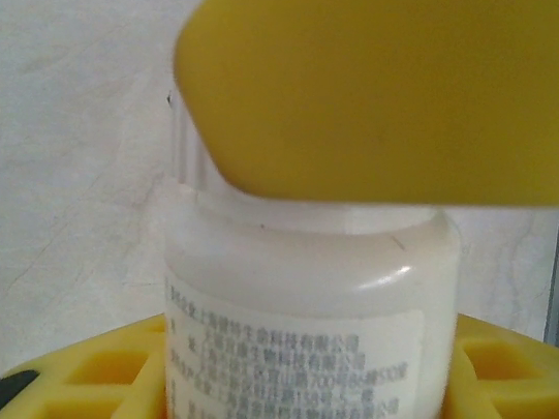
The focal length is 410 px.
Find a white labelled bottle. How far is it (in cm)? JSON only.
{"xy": [312, 306], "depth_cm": 4.7}
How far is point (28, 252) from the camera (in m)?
0.279
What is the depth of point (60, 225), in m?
0.295
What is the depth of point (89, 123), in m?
0.345
